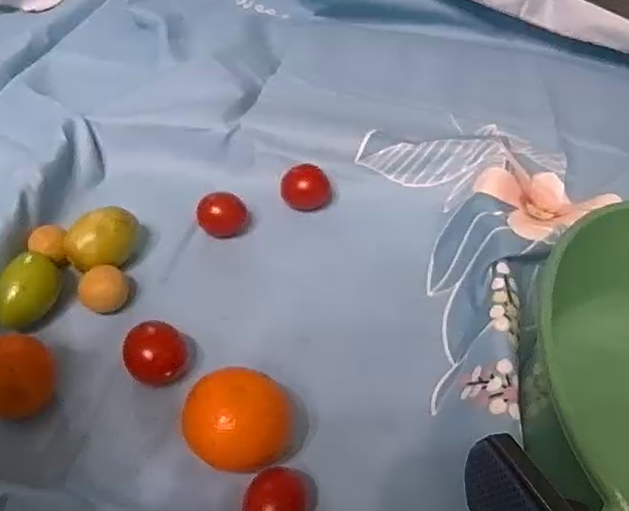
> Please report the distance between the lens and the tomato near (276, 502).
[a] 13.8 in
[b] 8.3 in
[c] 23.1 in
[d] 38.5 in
b
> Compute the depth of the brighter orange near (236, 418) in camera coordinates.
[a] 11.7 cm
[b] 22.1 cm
b
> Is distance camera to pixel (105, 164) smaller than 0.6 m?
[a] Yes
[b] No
a
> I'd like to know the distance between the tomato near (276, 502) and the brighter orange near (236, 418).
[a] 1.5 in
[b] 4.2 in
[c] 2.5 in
a
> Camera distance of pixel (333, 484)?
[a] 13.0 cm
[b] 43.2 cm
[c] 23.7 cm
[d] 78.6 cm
c
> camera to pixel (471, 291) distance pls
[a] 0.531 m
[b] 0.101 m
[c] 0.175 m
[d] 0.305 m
d
